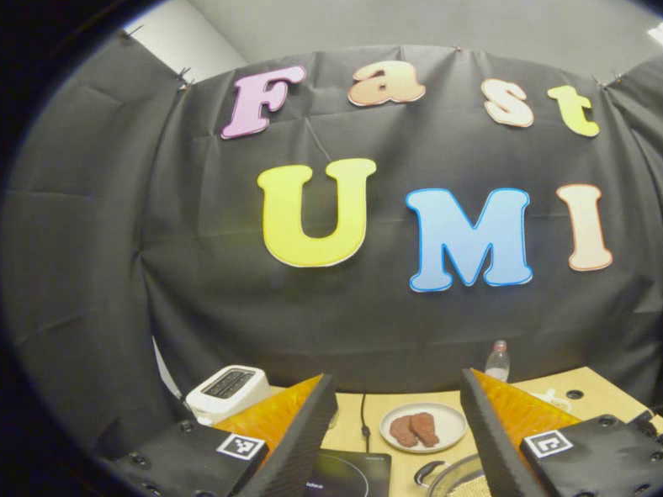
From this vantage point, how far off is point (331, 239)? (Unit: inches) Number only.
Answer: 28.6
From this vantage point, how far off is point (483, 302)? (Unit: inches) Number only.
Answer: 25.0
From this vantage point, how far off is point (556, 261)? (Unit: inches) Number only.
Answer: 22.4
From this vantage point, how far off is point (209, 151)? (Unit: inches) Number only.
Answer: 32.1
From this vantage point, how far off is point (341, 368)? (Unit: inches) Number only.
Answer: 30.0
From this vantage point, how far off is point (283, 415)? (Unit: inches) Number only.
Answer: 3.9
